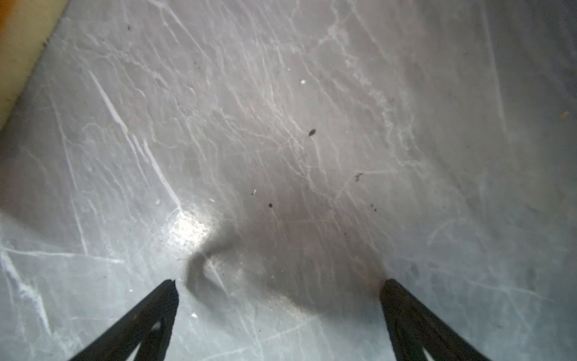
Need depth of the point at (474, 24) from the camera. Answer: 8.5 cm
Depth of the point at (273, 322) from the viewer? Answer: 10.3 cm
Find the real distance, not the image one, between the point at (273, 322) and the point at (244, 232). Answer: 4.6 cm
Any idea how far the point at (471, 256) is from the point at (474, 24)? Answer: 9.5 cm
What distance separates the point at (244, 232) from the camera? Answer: 10.0 cm
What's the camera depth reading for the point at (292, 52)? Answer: 9.1 cm
